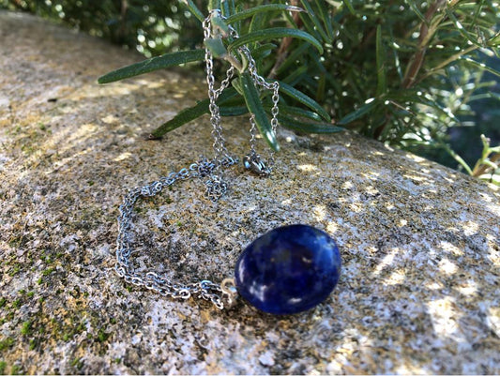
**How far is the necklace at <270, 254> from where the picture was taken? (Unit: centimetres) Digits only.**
11.4

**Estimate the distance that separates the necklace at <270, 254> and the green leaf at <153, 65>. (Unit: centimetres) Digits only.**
5.0

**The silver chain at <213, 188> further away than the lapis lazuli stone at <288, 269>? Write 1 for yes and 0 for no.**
1

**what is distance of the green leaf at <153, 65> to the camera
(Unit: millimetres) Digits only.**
134

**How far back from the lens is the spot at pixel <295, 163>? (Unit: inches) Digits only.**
6.0

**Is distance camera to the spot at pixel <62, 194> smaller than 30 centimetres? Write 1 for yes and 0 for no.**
1

